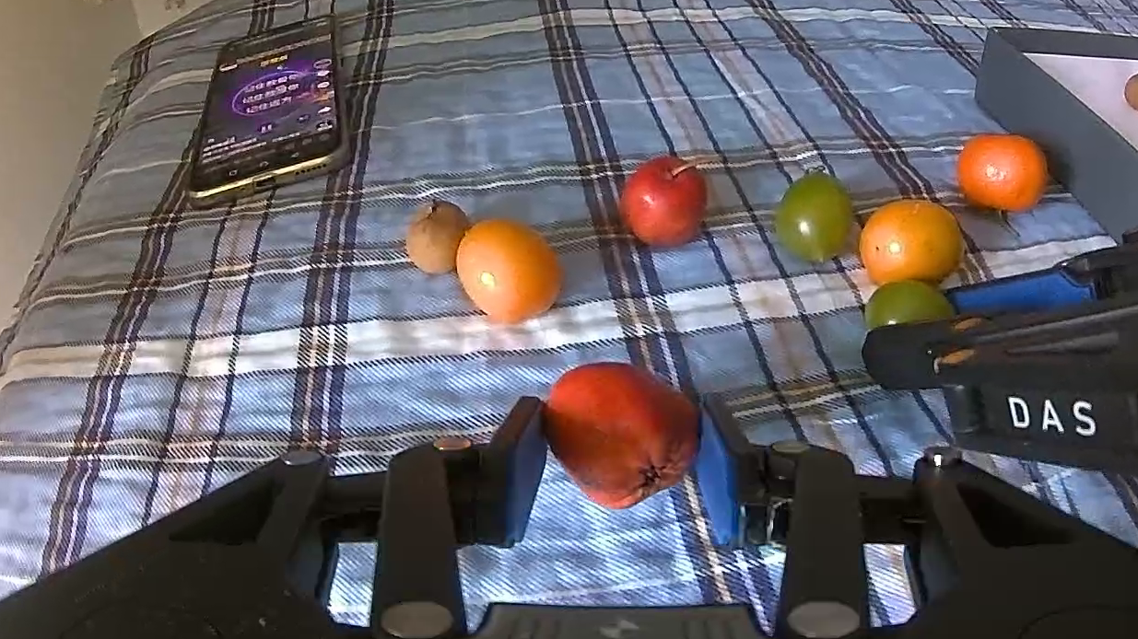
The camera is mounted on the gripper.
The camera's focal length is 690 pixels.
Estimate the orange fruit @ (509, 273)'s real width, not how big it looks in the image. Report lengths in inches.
1.3
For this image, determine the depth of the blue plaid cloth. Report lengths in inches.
8.2
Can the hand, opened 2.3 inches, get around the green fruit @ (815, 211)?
yes
